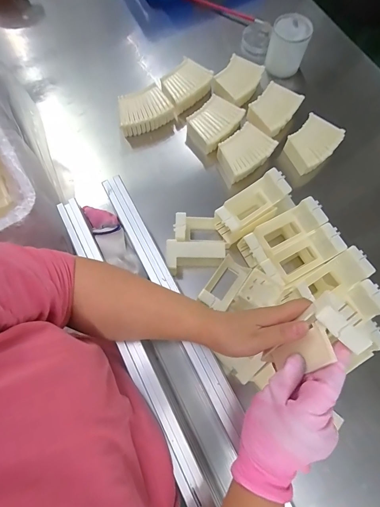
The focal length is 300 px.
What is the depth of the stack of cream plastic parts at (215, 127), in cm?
64.6
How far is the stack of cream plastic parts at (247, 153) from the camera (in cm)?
61.2
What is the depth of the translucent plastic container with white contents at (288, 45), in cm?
68.0
